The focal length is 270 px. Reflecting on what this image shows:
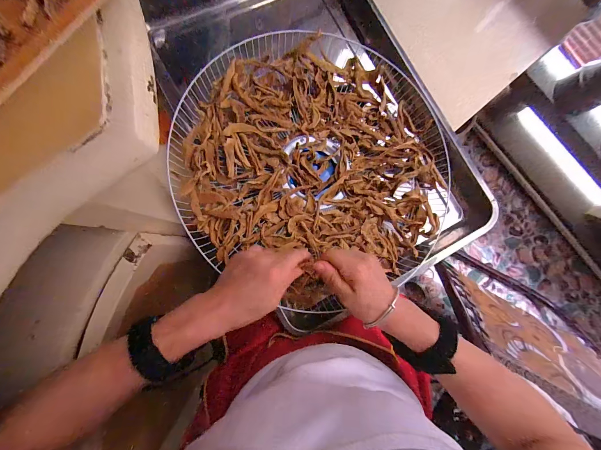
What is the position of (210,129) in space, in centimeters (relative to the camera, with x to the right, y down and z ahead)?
(-13.5, -14.4, 40.9)

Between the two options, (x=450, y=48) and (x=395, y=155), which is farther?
(x=450, y=48)

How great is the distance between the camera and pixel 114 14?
16.7 cm

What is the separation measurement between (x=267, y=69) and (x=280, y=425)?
0.469 m

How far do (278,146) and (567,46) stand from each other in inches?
32.86

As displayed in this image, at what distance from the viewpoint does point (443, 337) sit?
295mm

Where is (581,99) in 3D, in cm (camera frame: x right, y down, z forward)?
(75.2, -33.6, 72.9)

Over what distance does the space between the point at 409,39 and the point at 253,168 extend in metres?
0.873

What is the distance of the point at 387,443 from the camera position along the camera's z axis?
0.162 metres

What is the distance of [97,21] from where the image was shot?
0.529ft

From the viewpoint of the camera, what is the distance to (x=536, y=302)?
0.933 metres

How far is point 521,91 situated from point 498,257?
53.6cm

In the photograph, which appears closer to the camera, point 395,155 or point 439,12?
point 395,155

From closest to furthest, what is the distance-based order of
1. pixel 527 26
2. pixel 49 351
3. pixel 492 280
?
pixel 49 351 → pixel 527 26 → pixel 492 280

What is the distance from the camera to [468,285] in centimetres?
69.8

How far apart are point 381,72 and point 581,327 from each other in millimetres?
1151

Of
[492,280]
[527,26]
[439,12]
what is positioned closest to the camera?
[527,26]

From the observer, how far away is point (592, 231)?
37.38 inches

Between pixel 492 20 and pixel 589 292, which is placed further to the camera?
pixel 589 292

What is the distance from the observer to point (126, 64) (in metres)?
0.166

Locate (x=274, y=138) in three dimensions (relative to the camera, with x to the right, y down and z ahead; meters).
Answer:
(-0.043, -0.140, 0.442)

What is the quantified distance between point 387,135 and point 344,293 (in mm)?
324

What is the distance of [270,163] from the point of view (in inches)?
17.00
